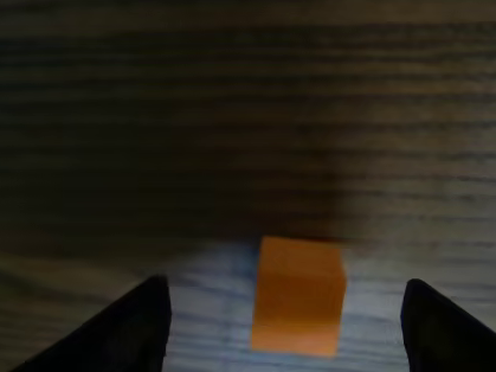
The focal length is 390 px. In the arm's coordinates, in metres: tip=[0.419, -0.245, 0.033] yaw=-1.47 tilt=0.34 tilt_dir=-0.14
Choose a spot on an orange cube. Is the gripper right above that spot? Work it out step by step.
Orange cube: pixel (298, 302)
Going straight down, the gripper lands at: (281, 281)
Offset right in the picture ~ 0.005 m
Offset up in the picture ~ -0.007 m
Picture right, in the arm's axes = (cos(yaw), sin(yaw)) = (cos(-1.47), sin(-1.47)) = (0.101, -0.995)
Picture up, in the arm's axes = (-sin(yaw), cos(yaw)) = (0.995, 0.101)
Move = offset right * picture right + offset up * picture up = 0.005 * (0.101, -0.995) + (-0.007) * (0.995, 0.101) = (-0.006, -0.006) m
New position = tip + move = (0.419, -0.245) + (-0.006, -0.006) = (0.413, -0.251) m
Length of the move = sqrt((-0.006)**2 + (-0.006)**2) = 0.008 m
Lined up (within 0.02 m)? 0.008 < 0.02, so yes
